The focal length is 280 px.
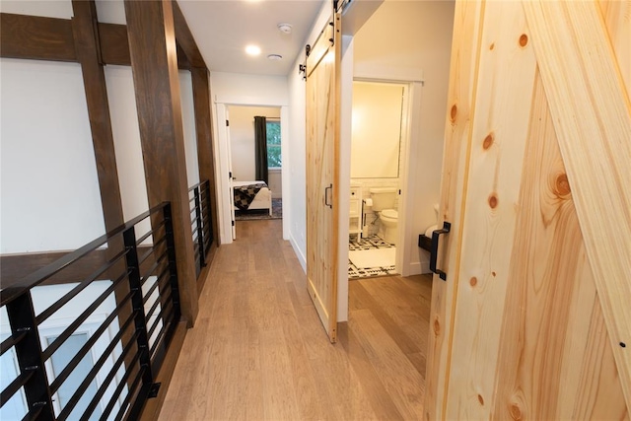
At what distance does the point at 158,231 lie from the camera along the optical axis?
6.38 feet

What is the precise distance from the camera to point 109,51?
2180mm

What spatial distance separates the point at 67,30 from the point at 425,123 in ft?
10.4

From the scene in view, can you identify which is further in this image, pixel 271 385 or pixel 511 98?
pixel 271 385

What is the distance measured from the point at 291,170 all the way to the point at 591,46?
12.1 feet

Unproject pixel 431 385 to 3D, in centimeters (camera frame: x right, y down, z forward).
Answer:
(42, 63, 102)

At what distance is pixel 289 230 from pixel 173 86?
291 cm

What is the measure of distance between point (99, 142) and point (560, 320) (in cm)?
289

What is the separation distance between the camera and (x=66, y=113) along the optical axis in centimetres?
228

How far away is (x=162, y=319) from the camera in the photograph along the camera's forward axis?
209cm

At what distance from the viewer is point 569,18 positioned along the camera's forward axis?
52 cm

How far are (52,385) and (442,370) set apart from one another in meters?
1.30

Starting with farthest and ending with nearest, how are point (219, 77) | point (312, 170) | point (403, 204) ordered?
point (219, 77) → point (403, 204) → point (312, 170)

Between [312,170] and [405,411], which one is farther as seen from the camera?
[312,170]

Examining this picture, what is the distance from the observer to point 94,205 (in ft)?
7.88

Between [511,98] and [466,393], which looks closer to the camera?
[511,98]

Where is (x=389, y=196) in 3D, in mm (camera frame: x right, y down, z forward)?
(1183, -219, 4457)

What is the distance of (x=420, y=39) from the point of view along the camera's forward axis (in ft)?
9.06

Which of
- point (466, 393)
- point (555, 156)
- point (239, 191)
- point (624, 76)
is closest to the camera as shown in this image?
point (624, 76)

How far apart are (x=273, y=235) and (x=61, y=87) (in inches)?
124

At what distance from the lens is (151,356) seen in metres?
1.74

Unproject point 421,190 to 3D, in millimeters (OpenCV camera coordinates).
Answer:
(1151, -214, 3047)

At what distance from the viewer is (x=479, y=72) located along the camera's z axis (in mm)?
739
